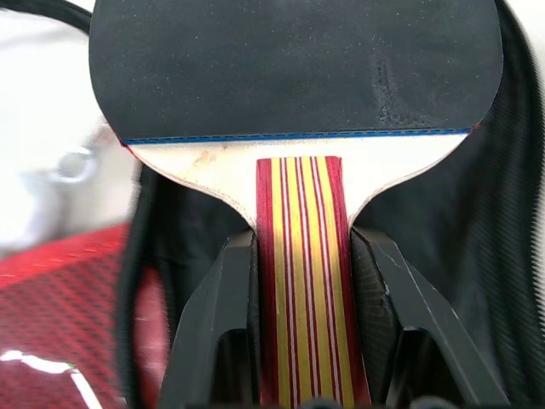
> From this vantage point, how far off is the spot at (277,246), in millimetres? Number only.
86
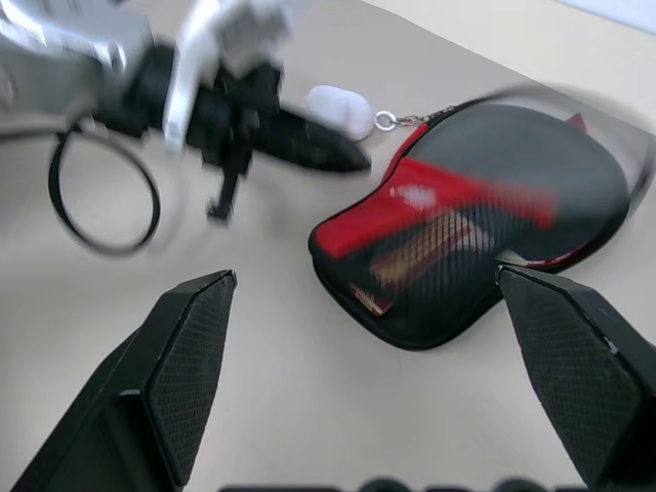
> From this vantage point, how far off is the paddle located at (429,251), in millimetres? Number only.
268
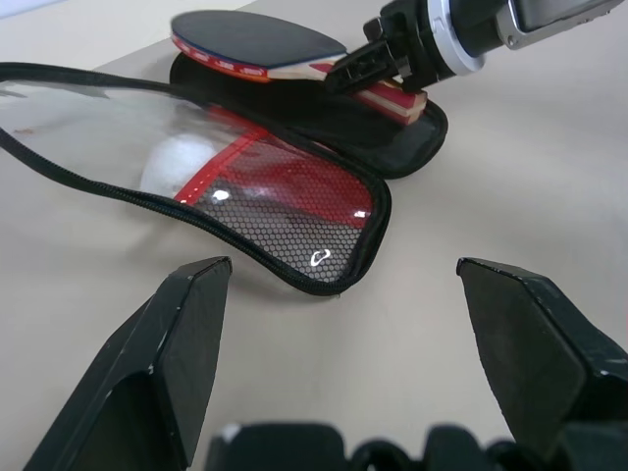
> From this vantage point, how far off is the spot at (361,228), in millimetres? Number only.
240
